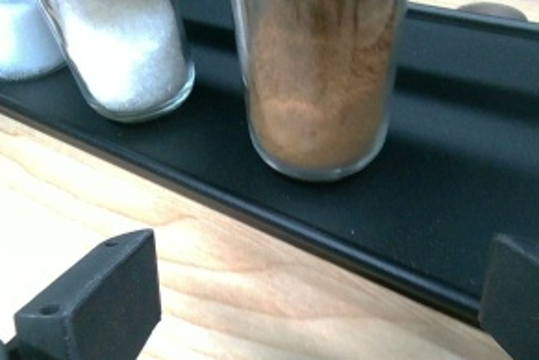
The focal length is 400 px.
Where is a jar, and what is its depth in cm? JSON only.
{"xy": [315, 45], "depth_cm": 12.9}
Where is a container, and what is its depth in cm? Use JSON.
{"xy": [0, 25], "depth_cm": 21.2}
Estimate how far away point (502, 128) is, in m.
0.19
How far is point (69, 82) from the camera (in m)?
0.24
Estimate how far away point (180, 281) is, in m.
0.15
